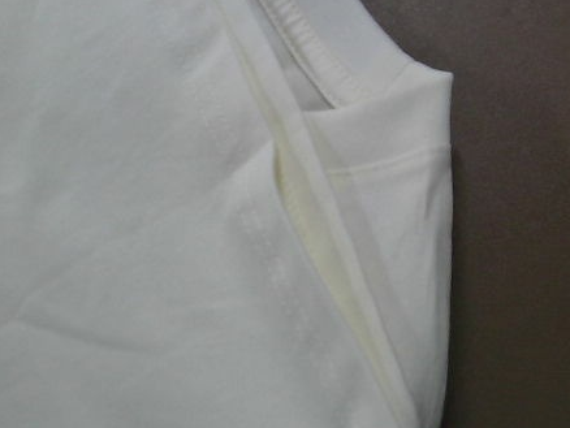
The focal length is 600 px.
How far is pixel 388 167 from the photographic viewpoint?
0.184m

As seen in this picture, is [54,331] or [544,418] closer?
[544,418]

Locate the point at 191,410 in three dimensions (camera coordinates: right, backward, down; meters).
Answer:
(-0.028, -0.183, 0.059)

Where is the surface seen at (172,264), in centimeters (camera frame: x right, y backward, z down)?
(-3.5, -19.4, 1.6)

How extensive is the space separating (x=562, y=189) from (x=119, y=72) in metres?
0.151

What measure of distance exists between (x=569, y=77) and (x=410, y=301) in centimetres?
8.6

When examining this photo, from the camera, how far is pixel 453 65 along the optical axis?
0.189m

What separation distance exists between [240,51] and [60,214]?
0.081 meters

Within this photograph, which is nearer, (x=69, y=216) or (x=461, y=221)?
(x=461, y=221)

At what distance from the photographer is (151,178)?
0.200 meters

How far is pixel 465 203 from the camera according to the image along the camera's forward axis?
184 millimetres

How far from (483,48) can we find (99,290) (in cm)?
14.6

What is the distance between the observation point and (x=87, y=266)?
201 millimetres

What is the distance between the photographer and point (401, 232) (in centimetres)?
17.7

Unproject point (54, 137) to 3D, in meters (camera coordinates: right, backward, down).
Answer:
(-0.079, -0.214, -0.026)

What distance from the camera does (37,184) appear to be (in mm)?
212

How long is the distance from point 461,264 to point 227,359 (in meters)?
0.077

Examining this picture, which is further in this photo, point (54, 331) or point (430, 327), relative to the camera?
point (54, 331)

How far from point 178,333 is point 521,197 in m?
0.114

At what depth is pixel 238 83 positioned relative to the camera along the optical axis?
19.3 centimetres

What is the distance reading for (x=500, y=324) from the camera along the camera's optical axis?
0.180m
